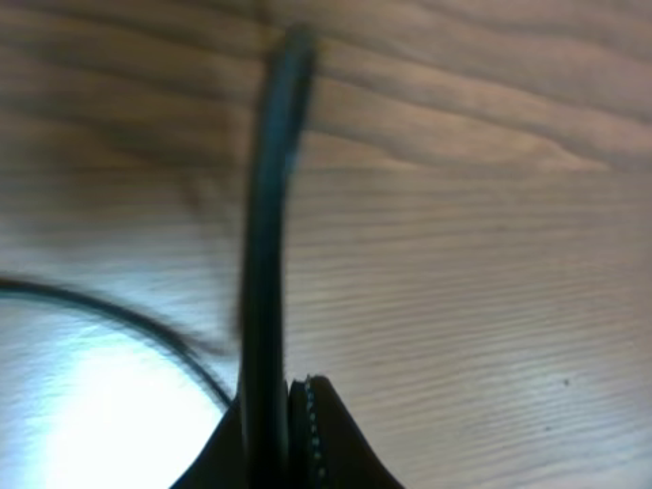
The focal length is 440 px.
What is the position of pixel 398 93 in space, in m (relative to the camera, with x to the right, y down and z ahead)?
(0.025, -0.053, 0.156)

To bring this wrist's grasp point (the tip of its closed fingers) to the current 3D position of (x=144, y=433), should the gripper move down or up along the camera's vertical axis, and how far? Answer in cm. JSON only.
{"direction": "down", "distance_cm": 3.0}

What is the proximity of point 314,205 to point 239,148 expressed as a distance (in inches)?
1.27

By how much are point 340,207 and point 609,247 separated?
0.477ft

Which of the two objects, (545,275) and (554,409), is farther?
(554,409)

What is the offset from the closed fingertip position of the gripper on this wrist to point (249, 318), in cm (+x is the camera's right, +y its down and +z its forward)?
(-1.7, -0.9, 5.2)

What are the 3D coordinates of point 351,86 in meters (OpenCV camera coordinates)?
(0.008, -0.053, 0.148)

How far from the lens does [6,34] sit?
105 millimetres

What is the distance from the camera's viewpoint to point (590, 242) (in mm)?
214

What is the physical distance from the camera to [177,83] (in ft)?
0.411

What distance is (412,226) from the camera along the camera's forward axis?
0.170 meters

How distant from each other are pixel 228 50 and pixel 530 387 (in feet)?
0.658

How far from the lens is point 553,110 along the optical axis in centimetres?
18.7

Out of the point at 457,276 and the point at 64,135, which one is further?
the point at 457,276

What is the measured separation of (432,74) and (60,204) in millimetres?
130

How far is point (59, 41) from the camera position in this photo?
0.363 feet

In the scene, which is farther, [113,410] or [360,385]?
[360,385]

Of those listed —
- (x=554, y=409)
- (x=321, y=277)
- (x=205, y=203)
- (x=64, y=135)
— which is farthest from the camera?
(x=554, y=409)

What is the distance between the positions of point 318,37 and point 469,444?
187mm

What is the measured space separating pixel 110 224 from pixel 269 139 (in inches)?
2.17

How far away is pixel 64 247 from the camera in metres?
0.121

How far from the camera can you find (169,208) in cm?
13.2

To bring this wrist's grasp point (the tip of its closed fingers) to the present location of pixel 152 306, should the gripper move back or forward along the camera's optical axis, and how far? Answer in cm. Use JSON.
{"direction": "forward", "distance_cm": 4.1}

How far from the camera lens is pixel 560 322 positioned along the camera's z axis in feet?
0.715

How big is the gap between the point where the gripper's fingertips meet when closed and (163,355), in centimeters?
6.4

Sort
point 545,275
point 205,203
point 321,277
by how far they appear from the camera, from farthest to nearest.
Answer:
point 545,275
point 321,277
point 205,203

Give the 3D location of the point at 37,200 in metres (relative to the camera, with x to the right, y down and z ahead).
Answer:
(-0.080, -0.012, 0.116)
